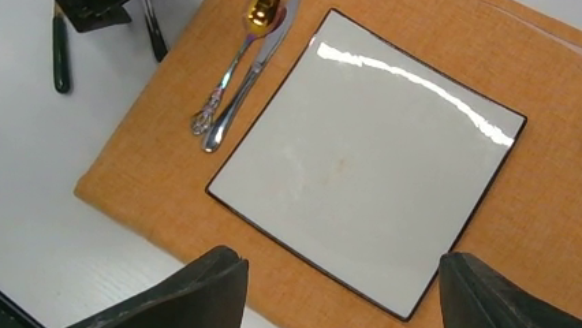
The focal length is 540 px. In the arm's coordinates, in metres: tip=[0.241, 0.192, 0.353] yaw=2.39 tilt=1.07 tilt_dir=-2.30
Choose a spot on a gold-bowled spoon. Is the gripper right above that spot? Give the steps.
Gold-bowled spoon: at (264, 6)
Where the gripper would land: (360, 285)
Gap right in the image ≈ -0.096 m
Gap up in the image ≈ 0.269 m
Image right, in the arm's axes = (cos(yaw), sin(yaw)) = (cos(2.39), sin(2.39)) = (-0.731, 0.683)
Image up, in the arm's axes = (-sin(yaw), cos(yaw)) = (-0.683, -0.731)
Move = gap right × image right + gap up × image up = -0.096 × (-0.731, 0.683) + 0.269 × (-0.683, -0.731) = (-0.114, -0.262) m
New position = tip + move = (0.241, 0.192) + (-0.114, -0.262) = (0.127, -0.070) m
Length of the move = √((-0.114)² + (-0.262)²) = 0.286 m
Lined up (within 0.02 m)? 0.286 ≥ 0.02, so no
